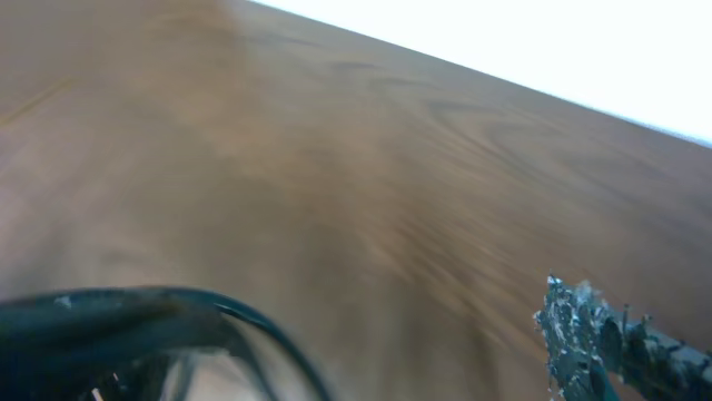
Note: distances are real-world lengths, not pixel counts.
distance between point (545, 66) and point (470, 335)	37.9 centimeters
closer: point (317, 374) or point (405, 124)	point (317, 374)
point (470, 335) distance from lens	35.9 centimeters
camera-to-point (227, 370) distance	38.4 centimeters
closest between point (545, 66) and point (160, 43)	point (545, 66)
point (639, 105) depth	45.3 centimeters
